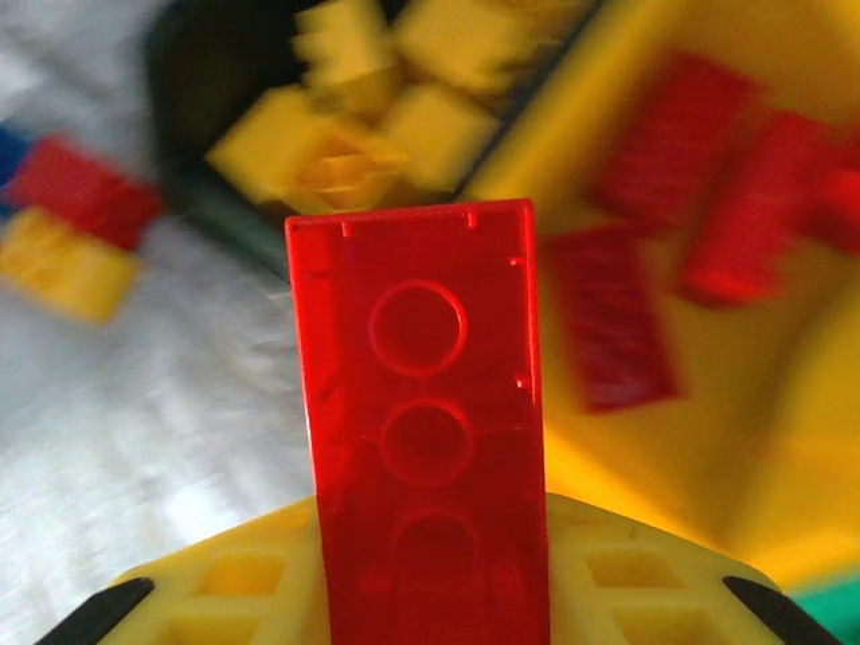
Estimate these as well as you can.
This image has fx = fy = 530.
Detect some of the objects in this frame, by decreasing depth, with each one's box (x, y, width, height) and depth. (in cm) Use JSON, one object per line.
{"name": "blue toy brick", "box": [0, 124, 34, 63], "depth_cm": 23.3}
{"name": "yellow toy brick", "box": [0, 207, 140, 117], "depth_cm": 22.1}
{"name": "yellow toy brick", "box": [394, 0, 142, 102], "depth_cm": 19.5}
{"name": "yellow toy brick", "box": [207, 87, 199, 127], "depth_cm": 19.4}
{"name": "yellow toy brick", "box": [379, 83, 120, 112], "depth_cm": 19.1}
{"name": "yellow toy brick", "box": [465, 0, 395, 583], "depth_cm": 18.6}
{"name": "yellow toy brick", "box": [293, 0, 106, 122], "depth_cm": 18.5}

